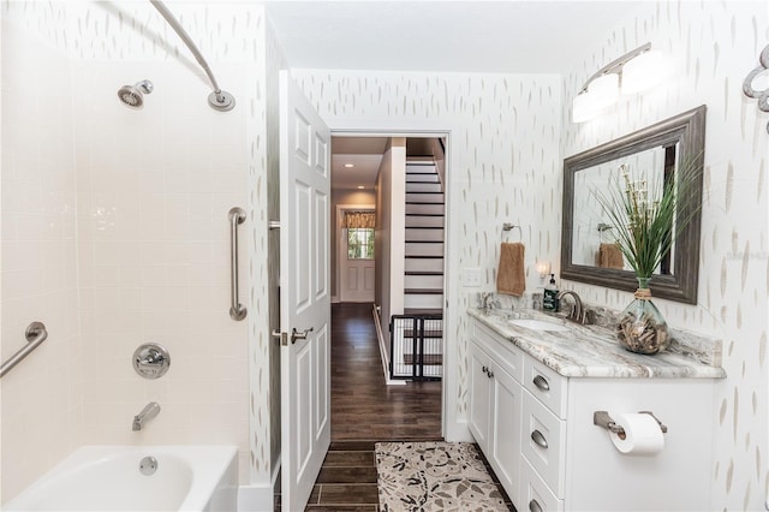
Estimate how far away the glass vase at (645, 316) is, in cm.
128.5
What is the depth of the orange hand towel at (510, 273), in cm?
215.0
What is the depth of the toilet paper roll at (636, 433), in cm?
105.0
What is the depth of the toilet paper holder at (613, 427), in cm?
113.9
